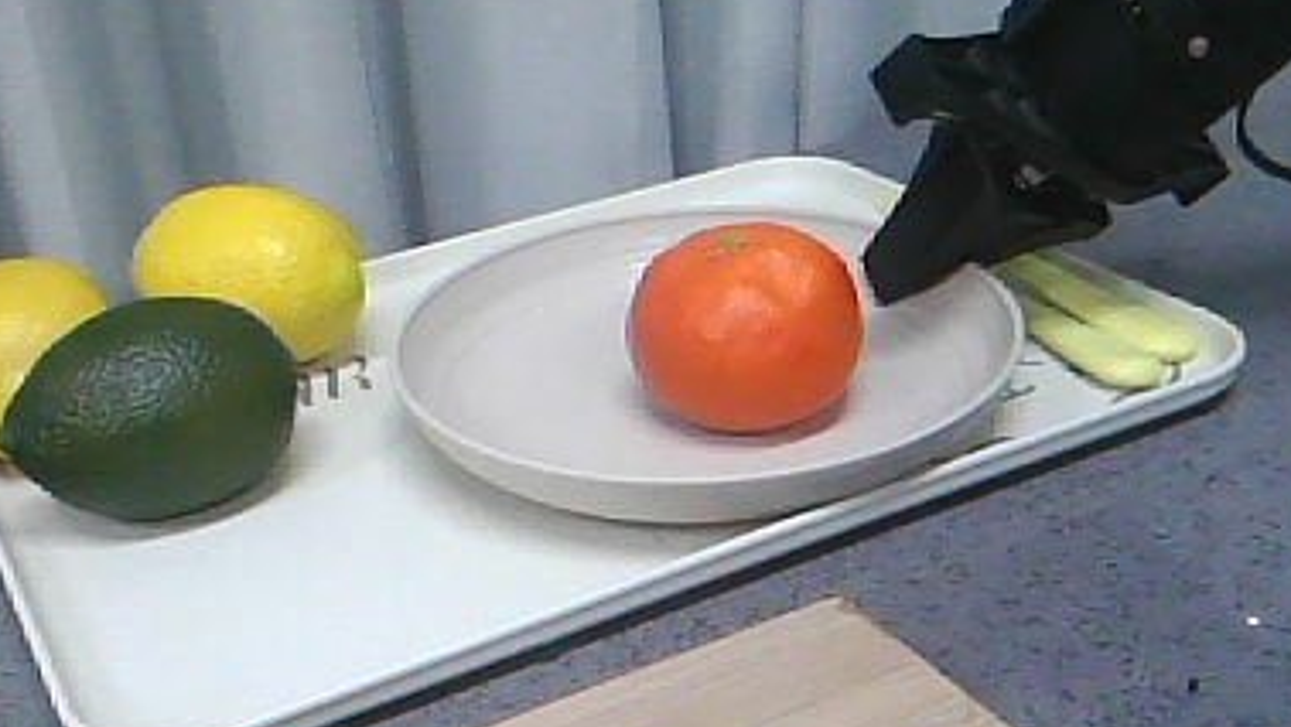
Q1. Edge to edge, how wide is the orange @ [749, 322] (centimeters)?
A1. 7.0 cm

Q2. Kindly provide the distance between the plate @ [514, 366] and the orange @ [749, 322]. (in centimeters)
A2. 12.7 cm

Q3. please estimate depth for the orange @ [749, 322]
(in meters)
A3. 0.482 m

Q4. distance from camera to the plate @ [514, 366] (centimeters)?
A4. 58.7 cm

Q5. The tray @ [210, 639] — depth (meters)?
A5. 0.450 m

